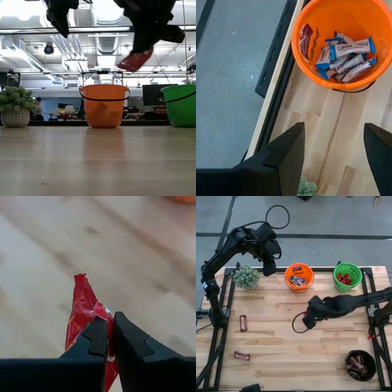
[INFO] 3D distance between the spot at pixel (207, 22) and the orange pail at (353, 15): 1508 millimetres.
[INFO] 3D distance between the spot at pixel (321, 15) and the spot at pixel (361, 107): 208 millimetres.
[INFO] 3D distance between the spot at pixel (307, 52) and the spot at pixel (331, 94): 119 millimetres.
